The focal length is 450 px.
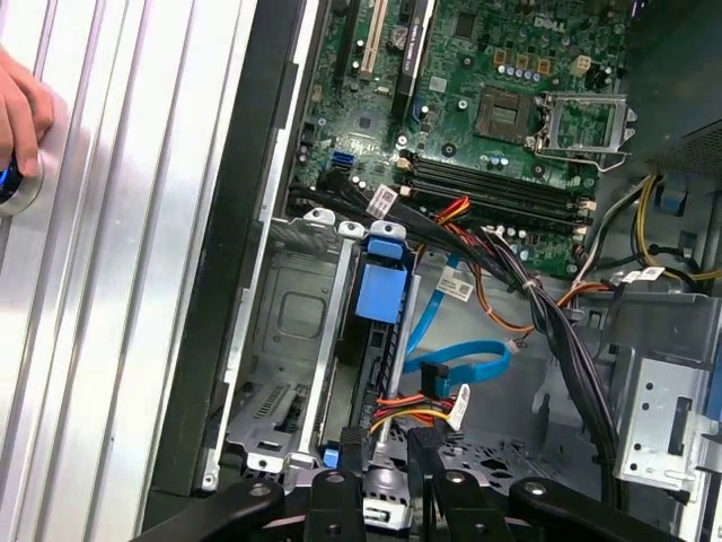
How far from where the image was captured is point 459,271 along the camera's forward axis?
323mm

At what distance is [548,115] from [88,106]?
1.264 feet

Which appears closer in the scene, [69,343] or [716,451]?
[716,451]

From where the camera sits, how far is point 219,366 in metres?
0.204

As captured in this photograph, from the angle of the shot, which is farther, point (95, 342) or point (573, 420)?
point (95, 342)

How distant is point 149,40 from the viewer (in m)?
0.379

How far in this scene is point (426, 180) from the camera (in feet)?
1.175

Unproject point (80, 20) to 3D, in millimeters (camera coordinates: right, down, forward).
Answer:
(-237, -217, 378)

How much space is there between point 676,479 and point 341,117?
320 mm

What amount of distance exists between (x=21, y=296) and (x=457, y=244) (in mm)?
361

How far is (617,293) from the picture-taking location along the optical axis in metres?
0.292

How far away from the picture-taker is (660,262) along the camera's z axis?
1.229 feet

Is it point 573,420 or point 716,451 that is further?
point 573,420

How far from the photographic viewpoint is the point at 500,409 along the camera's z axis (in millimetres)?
378

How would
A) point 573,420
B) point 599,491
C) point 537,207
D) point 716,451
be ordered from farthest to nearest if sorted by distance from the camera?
point 537,207 → point 573,420 → point 599,491 → point 716,451

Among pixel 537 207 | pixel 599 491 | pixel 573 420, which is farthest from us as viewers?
pixel 537 207

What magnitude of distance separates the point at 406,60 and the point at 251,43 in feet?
0.420

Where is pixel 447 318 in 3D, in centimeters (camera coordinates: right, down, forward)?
(7.5, 3.6, 37.8)

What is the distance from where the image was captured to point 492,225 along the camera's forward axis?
0.358m

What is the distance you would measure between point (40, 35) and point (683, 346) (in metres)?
0.525

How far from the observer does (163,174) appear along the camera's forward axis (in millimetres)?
379

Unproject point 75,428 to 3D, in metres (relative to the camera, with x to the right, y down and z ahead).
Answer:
(-0.240, 0.129, 0.375)

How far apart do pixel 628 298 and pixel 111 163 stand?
412 millimetres
